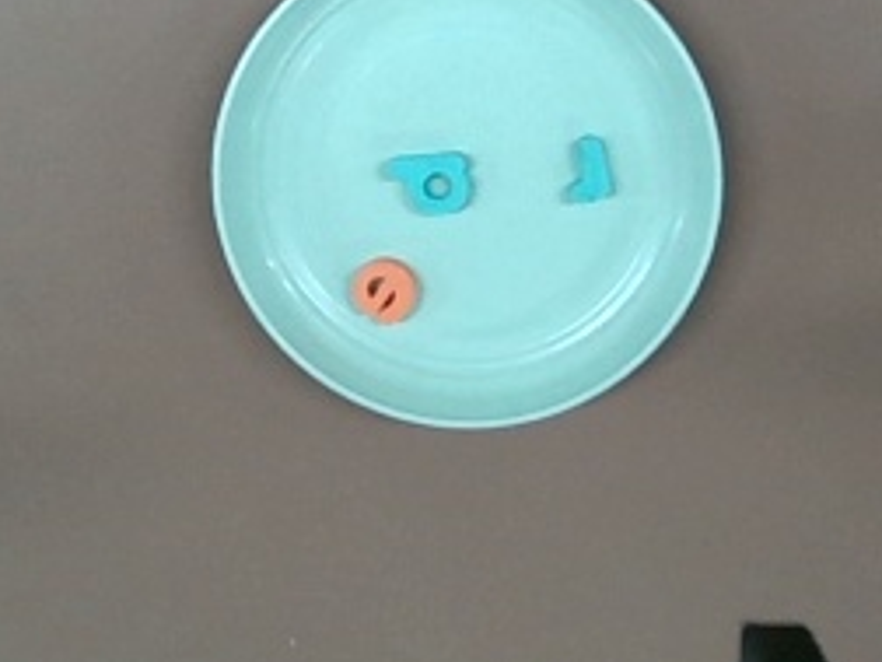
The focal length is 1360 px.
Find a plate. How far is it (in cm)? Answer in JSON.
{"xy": [470, 110], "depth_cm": 54.3}
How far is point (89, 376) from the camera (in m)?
0.58
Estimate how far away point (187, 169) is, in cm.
56.1
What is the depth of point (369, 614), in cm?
59.3
